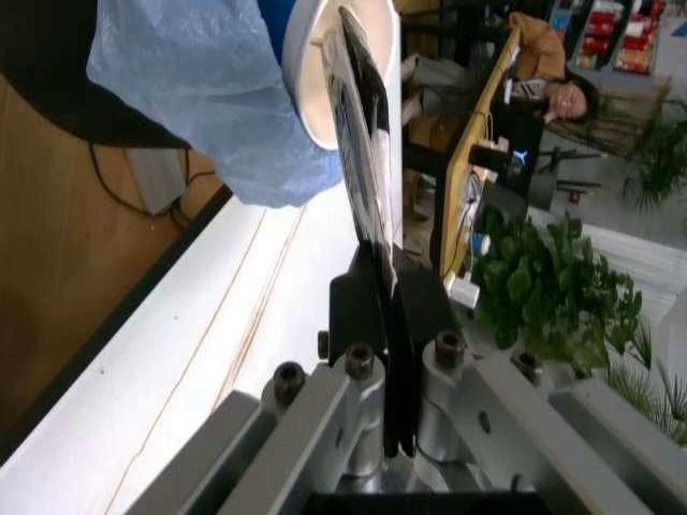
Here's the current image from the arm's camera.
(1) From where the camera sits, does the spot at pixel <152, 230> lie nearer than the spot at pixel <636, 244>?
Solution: Yes.
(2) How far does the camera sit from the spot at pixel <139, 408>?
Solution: Roughly 0.4 m.
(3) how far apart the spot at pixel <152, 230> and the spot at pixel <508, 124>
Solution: My estimate is 1.5 m.
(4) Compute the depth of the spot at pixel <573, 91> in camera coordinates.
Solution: The camera is 1.9 m from the spot at pixel <573, 91>.
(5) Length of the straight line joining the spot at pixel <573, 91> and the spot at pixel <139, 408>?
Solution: Around 2.2 m, point to point.
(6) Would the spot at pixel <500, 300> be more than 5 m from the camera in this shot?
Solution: No.
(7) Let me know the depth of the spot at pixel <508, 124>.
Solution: That's 1.6 m.
